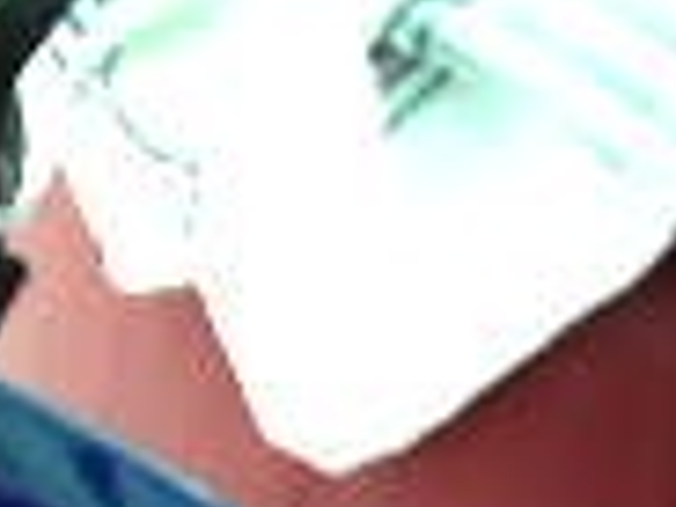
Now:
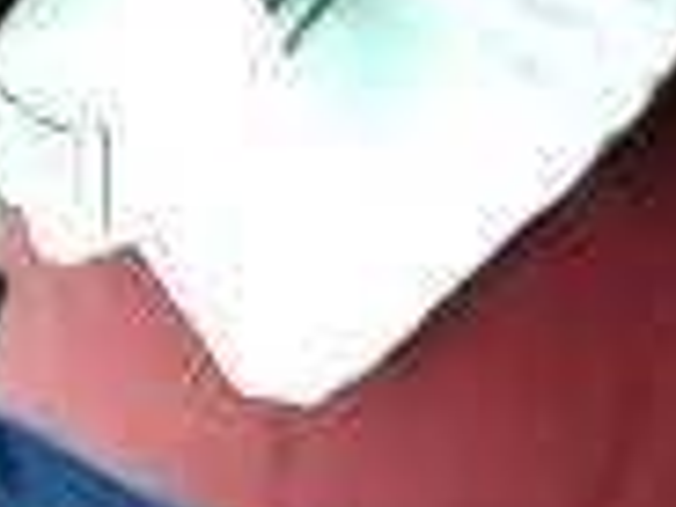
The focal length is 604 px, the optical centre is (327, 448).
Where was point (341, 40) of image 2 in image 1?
[439, 120]
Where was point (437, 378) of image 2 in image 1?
[474, 464]
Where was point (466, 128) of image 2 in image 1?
[545, 209]
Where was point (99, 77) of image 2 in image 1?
[211, 116]
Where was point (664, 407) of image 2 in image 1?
out of view
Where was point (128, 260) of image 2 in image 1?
[188, 301]
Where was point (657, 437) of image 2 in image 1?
out of view
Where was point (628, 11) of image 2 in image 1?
out of view
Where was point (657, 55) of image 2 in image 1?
out of view
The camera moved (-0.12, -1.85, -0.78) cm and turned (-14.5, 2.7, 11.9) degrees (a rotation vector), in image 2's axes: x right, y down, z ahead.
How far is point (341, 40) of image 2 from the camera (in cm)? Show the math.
Match in image 1: (439, 120)
Lens distortion: too large to triangulate
Depth by eye: about 10.5 cm
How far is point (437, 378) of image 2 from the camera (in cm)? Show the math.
Match in image 1: (474, 464)
Lens distortion: small
Corrected for the turn = (474, 464) rotated by (14.5, -2.7, -11.9) degrees = (432, 282)
Parallax in y = 282 - 378 = -96 px
Pixels from centre = 282 - 448 = -166 px
Depth = (focal length * move down - pixels from centre * move ahead) / parallax = (604 * (-1.85) - (-166) * (-0.78)) / (-96) = (-1117.4 - 129.48) / (-96) = -1246.88 / (-96) = 13.0 cm
